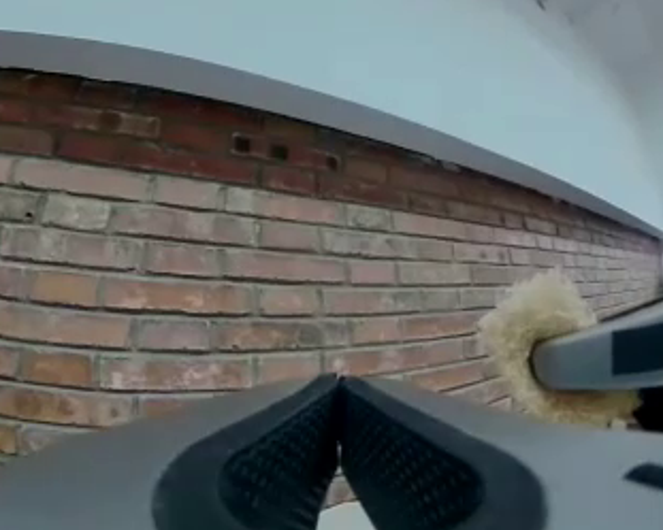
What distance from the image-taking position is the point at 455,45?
77.2cm

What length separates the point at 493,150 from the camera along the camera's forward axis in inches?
28.62

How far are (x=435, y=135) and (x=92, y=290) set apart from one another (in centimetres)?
72.2

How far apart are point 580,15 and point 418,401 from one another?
326.9cm

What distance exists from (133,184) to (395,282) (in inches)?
21.39

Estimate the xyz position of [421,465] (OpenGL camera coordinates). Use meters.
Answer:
(0.021, -0.048, -0.071)

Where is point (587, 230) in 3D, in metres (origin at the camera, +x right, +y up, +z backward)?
(1.160, 0.123, -1.229)

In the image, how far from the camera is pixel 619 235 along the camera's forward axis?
1459mm

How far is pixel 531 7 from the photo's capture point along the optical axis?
4.340 ft

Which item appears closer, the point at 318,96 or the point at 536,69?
the point at 318,96

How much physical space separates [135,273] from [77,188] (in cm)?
17.5

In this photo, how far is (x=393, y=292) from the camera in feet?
2.242

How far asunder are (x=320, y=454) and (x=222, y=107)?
641 millimetres

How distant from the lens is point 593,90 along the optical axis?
145.6cm

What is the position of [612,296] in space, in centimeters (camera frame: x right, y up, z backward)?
(134.3, -19.5, -126.5)

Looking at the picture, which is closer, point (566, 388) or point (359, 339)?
point (566, 388)

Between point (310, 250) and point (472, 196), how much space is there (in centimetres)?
53.7

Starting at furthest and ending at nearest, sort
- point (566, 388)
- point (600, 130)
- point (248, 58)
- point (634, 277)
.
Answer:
point (634, 277) → point (600, 130) → point (248, 58) → point (566, 388)

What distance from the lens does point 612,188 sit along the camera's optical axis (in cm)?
117.7

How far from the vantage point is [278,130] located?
24.52 inches

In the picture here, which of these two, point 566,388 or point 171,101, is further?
point 171,101

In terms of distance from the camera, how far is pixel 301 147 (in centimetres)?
64.1

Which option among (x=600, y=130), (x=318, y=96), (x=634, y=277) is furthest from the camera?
(x=634, y=277)
